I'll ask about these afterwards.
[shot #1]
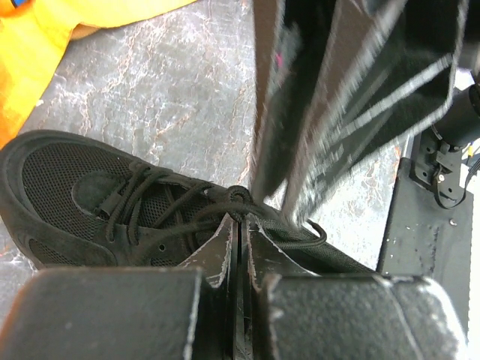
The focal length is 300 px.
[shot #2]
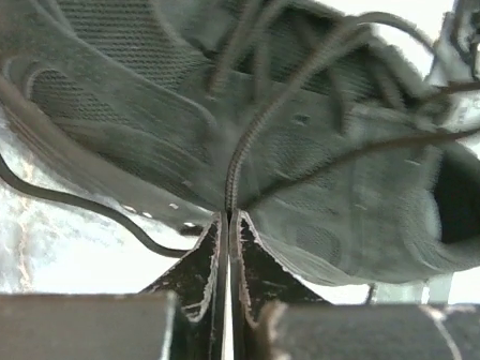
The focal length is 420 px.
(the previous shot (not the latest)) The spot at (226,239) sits 105 millimetres from the camera.
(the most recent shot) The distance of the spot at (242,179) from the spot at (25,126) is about 82 millimetres.
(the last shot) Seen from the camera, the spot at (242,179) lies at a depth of 157 millimetres.
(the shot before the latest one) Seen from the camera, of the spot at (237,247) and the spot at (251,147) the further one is the spot at (251,147).
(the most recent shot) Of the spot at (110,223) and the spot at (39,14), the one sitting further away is the spot at (110,223).
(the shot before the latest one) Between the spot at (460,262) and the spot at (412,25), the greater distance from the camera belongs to the spot at (460,262).
